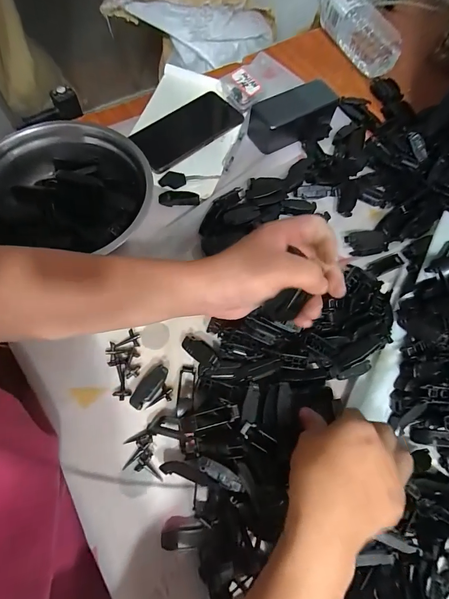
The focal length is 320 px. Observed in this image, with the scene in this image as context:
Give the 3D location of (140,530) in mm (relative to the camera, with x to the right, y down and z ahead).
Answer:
(-76, 209, 290)

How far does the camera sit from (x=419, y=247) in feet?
1.346

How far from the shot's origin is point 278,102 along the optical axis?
458mm

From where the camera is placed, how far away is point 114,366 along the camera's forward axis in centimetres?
34.1

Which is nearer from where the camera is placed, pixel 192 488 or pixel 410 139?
pixel 192 488

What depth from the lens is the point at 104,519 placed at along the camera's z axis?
0.290 metres

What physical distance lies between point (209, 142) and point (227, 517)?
46.1 cm

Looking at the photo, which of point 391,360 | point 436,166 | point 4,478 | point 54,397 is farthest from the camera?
point 436,166

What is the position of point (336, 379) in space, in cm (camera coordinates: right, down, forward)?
(12.4, 8.9, 35.5)

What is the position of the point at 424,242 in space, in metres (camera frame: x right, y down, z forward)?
(0.258, -0.073, 0.411)

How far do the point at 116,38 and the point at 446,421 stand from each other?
134.2 centimetres

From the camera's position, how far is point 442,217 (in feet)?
1.364

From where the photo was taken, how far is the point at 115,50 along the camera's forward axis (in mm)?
1101

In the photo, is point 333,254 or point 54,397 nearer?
point 333,254

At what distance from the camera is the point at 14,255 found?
0.261m

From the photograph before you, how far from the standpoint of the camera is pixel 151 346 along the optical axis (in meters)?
0.360

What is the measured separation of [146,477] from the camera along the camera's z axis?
0.310 metres

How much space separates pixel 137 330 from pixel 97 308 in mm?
111

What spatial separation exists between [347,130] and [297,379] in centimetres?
38.9

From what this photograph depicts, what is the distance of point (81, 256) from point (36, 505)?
18.3 cm

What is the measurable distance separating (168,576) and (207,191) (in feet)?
1.371

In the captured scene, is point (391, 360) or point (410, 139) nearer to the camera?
point (391, 360)

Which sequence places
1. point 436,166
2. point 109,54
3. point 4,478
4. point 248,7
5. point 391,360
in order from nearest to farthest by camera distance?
point 4,478
point 391,360
point 436,166
point 248,7
point 109,54
